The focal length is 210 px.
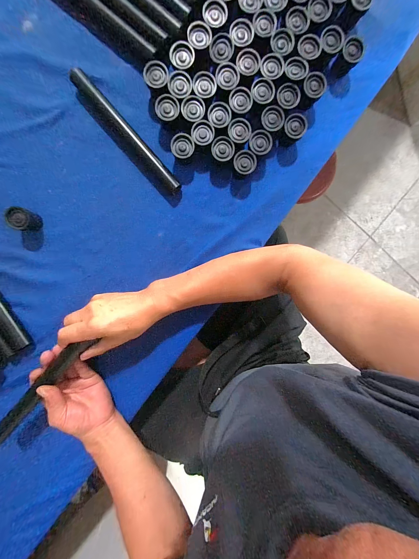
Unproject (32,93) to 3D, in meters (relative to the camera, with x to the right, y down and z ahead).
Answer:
(-0.277, -0.289, 0.323)

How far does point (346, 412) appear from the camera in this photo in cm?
17.4

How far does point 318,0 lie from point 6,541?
1.070 metres

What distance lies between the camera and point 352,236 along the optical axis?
1.057 m

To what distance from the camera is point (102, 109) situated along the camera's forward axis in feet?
1.035

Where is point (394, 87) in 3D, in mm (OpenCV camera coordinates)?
(827, -859, 924)

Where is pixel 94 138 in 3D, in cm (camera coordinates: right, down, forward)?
(-18.7, -22.8, 33.5)

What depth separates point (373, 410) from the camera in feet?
0.522

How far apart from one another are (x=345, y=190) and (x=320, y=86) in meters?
0.863

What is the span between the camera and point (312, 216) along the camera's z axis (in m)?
1.013

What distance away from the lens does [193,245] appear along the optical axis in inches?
14.31

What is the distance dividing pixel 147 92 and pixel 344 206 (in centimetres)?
105.2

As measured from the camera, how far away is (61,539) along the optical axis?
1.092m

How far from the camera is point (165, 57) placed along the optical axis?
0.301 m

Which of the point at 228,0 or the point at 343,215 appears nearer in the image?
the point at 228,0

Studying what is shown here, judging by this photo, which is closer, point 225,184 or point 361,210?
point 225,184

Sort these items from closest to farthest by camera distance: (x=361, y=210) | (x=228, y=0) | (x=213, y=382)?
(x=228, y=0)
(x=213, y=382)
(x=361, y=210)

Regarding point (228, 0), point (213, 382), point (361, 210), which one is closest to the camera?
point (228, 0)

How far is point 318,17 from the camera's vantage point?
29.9 cm

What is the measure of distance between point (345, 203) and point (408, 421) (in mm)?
1144

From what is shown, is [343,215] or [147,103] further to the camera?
[343,215]

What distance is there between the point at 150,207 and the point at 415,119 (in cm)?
129.3

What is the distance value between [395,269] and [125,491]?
55.45 inches
